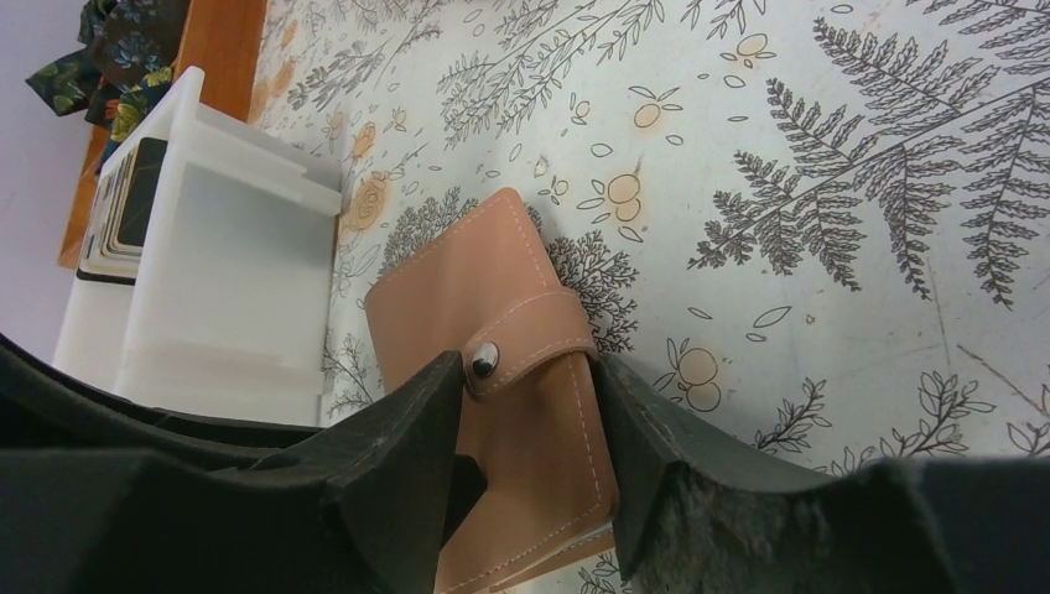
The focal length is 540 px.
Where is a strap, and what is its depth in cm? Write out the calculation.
Position in the image: (541, 331)
Opposite edges: (510, 307), (535, 368)
Apparent size = √((535 - 510)² + (368 - 307)²) = 66 px
Actual size ≈ 1.8 cm
Distance = focal length × actual size / apparent size = 540 × 1.8 / 66 = 14.7 cm
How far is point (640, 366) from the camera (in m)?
0.148
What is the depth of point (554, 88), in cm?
19.4
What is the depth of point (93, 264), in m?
0.256
